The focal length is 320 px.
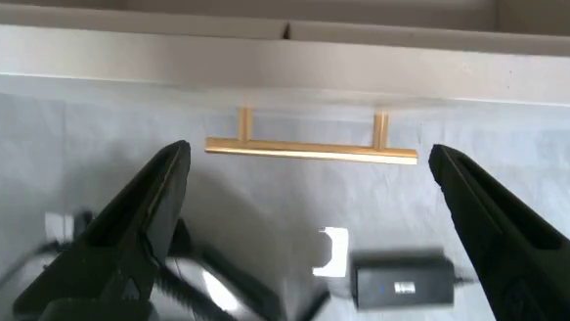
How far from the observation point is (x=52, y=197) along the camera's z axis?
0.816m

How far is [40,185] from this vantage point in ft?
2.670

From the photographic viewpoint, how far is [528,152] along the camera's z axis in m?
0.820

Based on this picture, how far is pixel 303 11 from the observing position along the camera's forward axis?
281 mm

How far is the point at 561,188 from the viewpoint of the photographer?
2.692ft

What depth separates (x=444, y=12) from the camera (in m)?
0.274

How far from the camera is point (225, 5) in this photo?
0.283 meters
